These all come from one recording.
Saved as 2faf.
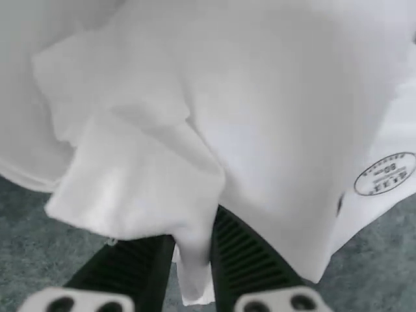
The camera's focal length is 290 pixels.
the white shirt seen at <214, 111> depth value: 14.3 cm
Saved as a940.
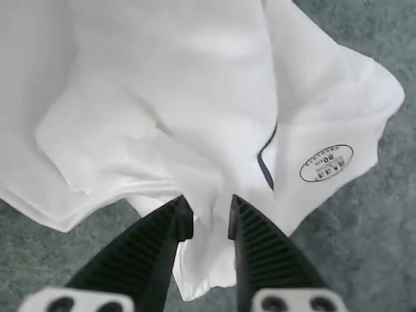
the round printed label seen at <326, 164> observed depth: 16.5 cm
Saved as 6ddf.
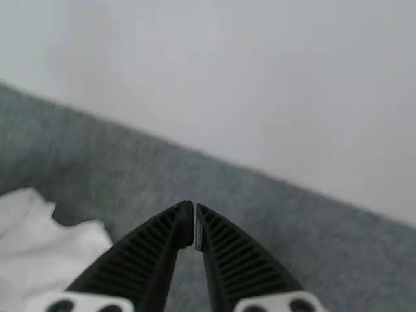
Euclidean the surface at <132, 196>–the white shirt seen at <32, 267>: 13.7 cm
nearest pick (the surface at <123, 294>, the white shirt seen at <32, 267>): the surface at <123, 294>
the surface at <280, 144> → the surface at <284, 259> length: 16.3 cm
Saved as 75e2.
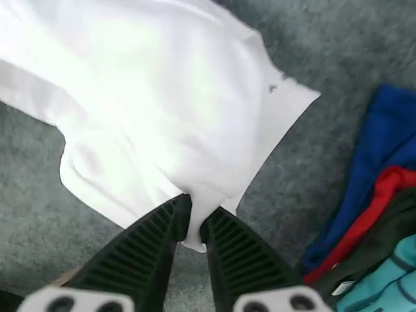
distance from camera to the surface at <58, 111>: 18.7 cm
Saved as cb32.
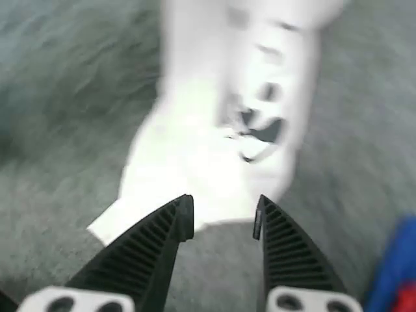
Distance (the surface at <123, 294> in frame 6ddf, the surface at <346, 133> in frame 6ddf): 38.5 cm
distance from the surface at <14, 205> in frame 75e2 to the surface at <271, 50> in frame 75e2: 22.6 cm
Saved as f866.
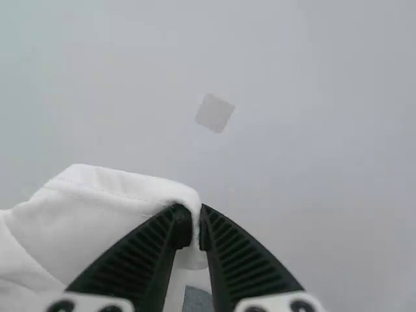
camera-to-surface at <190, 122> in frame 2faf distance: 14.3 cm
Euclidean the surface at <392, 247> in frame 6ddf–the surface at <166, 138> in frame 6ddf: 39.7 cm
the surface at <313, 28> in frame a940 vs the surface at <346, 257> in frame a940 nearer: the surface at <313, 28> in frame a940
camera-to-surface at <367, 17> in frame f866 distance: 49.0 cm
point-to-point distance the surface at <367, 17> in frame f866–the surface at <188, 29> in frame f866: 30.0 cm
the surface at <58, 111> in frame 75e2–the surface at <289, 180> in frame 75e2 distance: 17.3 cm
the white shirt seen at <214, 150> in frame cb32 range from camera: 24.6 cm
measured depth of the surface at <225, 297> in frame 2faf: 9.6 cm
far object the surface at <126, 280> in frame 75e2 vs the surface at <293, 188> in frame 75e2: the surface at <293, 188> in frame 75e2
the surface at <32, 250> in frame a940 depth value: 18.9 cm
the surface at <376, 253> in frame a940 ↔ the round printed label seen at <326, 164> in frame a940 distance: 11.7 cm
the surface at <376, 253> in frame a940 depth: 23.1 cm
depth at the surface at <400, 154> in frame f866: 55.4 cm
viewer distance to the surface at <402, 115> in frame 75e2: 20.8 cm
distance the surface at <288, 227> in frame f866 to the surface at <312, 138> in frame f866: 19.2 cm
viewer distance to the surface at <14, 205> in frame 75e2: 22.9 cm
